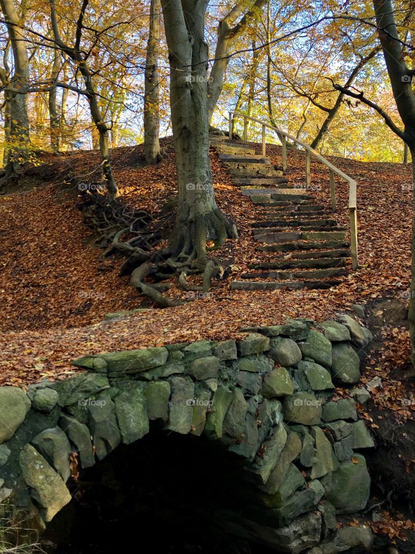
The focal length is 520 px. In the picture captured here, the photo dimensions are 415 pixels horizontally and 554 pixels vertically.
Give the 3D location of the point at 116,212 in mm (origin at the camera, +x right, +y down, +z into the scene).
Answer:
(-1896, -1339, 10783)

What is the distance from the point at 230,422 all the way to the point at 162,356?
977 millimetres

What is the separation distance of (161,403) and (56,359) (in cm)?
103

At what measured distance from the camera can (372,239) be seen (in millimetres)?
8998

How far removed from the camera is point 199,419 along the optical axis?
4912 millimetres

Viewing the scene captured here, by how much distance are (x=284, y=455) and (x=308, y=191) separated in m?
7.11

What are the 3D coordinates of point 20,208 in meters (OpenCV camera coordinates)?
(-4.86, -1.78, 13.35)

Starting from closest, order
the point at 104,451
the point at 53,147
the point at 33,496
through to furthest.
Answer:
the point at 33,496
the point at 104,451
the point at 53,147

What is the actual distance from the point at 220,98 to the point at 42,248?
12.3m

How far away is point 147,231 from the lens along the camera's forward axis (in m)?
10.1

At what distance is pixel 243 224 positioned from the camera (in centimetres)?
964

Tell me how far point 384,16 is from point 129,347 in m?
4.36

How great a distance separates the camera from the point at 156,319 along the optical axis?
6.36m

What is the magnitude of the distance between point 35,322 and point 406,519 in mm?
5997

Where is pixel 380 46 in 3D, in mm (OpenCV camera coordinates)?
(2098, -2790, 6323)

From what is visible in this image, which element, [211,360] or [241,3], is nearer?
[211,360]

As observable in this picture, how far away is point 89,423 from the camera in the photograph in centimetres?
424

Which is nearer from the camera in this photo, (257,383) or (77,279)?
(257,383)

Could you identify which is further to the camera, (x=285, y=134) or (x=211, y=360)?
(x=285, y=134)

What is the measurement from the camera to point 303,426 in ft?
19.0

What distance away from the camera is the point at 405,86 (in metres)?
5.42

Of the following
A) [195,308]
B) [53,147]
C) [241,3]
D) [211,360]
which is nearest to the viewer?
[211,360]

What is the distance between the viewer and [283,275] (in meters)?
7.87
